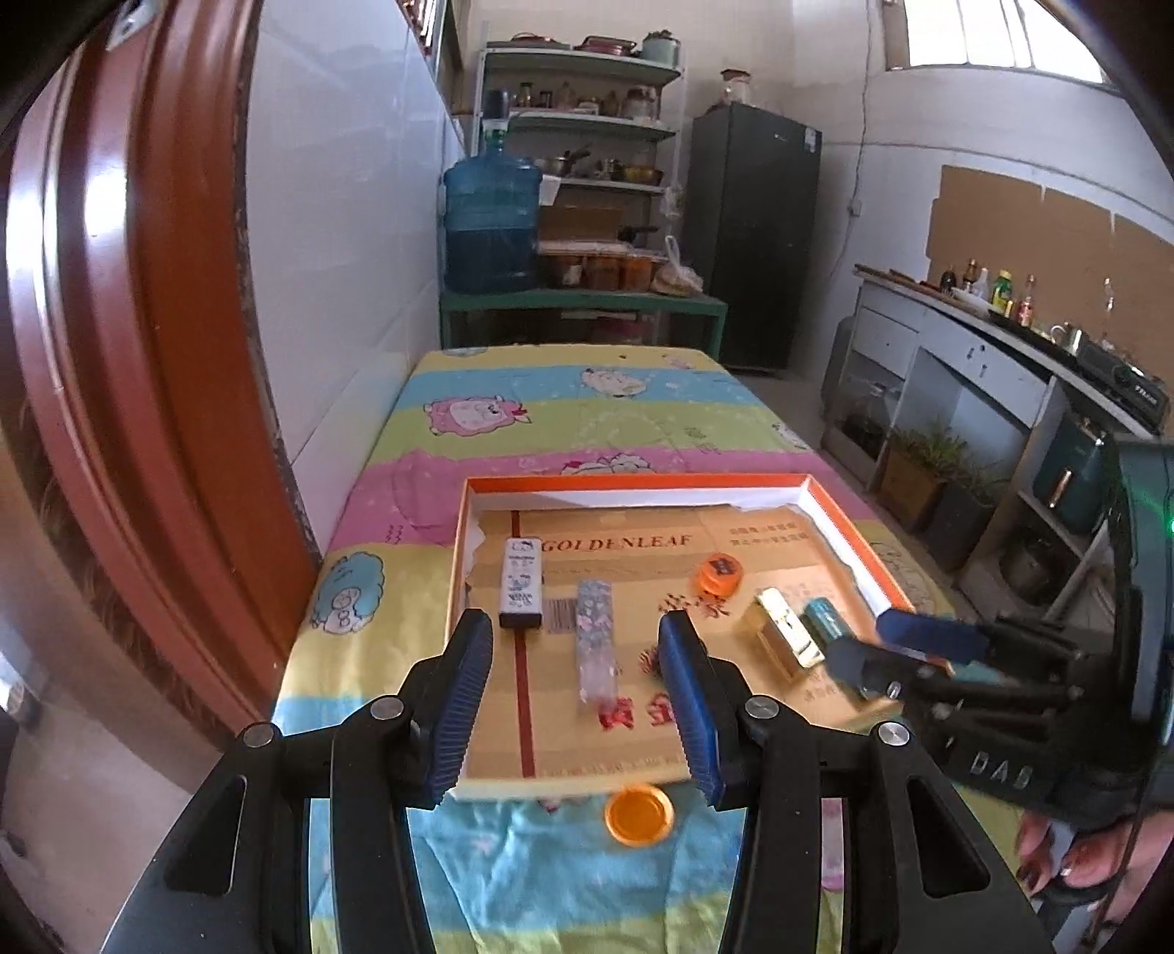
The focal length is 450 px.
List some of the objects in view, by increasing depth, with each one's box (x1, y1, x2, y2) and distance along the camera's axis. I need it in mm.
- orange round cap: [605, 784, 674, 848], 174 mm
- white and black eraser: [499, 537, 542, 630], 269 mm
- orange round cap: [696, 553, 743, 599], 289 mm
- blue water jug: [443, 90, 542, 294], 1009 mm
- green plant: [892, 422, 968, 479], 1118 mm
- green metal shelf: [509, 109, 677, 142], 1623 mm
- black refrigerator: [681, 104, 822, 372], 1699 mm

